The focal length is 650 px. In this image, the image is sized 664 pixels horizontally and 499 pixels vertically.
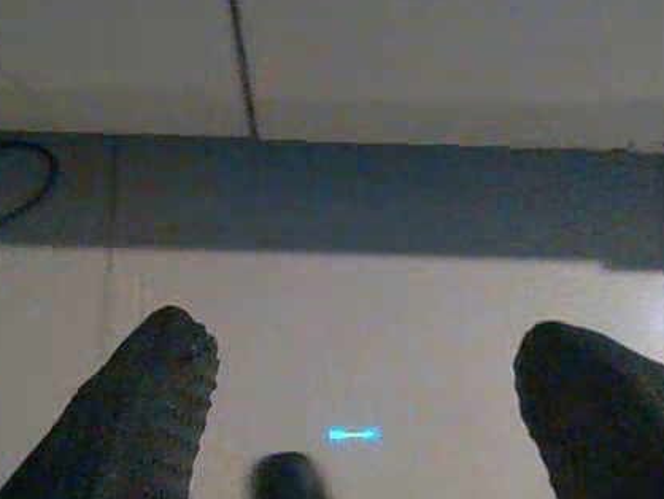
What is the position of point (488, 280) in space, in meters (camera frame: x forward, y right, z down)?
(0.656, 0.158, 0.033)

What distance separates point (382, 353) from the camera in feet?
2.084

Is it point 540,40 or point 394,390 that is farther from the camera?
point 394,390

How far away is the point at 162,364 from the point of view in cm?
8.4

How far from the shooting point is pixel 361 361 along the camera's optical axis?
633 millimetres

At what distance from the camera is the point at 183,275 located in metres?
0.636

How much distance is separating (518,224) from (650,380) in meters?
0.613

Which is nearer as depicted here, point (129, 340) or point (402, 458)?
point (129, 340)

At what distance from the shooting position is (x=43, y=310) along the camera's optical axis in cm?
62.1

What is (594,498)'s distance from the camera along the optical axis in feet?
0.253

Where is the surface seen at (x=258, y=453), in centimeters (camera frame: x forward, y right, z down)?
(61.2, -7.2, 20.0)

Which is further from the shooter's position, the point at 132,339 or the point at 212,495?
the point at 212,495

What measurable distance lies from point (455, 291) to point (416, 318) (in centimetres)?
4.8

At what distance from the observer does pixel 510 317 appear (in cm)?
65.1

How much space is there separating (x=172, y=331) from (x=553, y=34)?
0.398 metres

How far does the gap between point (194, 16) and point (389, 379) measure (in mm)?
380

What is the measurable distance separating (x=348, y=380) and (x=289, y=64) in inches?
12.23

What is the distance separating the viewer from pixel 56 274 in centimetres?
62.8

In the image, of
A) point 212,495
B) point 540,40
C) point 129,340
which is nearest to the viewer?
point 129,340

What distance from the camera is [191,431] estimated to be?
0.303 feet

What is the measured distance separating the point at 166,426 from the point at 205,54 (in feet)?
1.351

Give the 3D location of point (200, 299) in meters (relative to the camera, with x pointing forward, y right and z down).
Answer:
(0.633, -0.131, 0.051)

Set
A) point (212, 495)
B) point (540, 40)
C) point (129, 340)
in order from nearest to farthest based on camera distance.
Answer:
point (129, 340), point (540, 40), point (212, 495)
